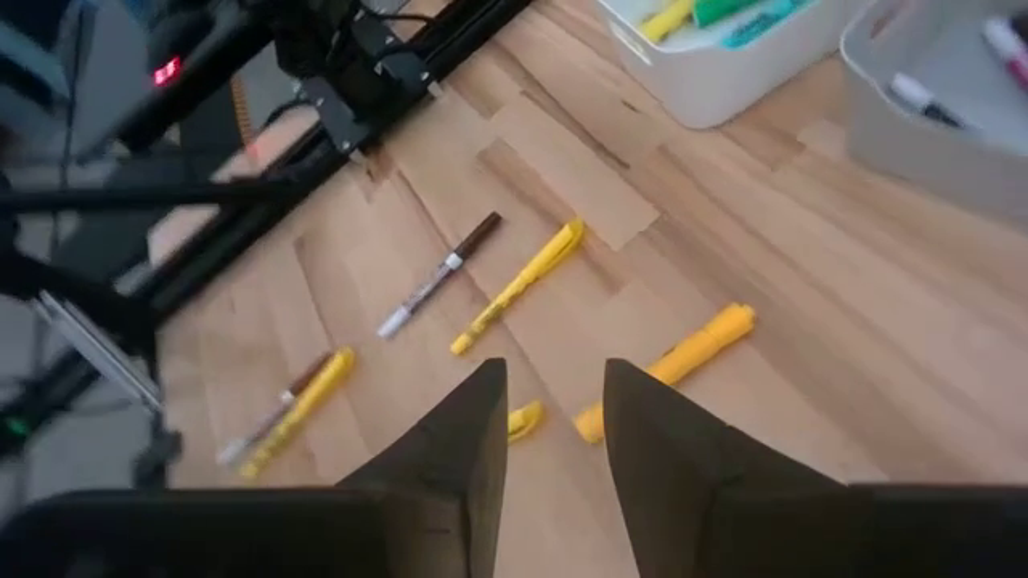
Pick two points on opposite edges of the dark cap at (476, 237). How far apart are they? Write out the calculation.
Physical span: about 4.5 cm
Edges: (458, 256), (498, 216)
Span in the image = sqrt((498 - 458)^2 + (256 - 216)^2) = 57 px
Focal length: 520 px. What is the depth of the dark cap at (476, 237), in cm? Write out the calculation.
Depth = focal length * physical span / span in the image = 520 * 4.5 / 57 = 41.1 cm
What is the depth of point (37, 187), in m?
0.450
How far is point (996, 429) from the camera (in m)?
0.234
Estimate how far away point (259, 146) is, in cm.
64.9
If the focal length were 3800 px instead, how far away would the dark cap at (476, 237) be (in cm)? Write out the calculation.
Depth = focal length * physical span / span in the image = 3800 * 4.5 / 57 = 300.0 cm
